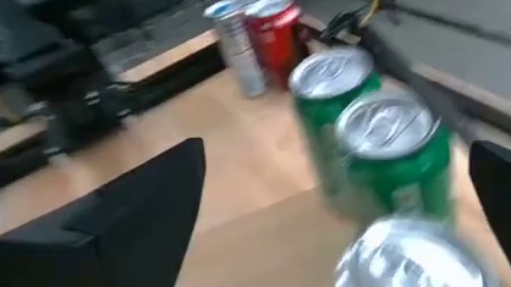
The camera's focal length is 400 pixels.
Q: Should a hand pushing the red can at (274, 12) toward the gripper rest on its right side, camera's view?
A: no
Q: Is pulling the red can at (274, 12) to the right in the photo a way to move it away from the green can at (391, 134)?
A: no
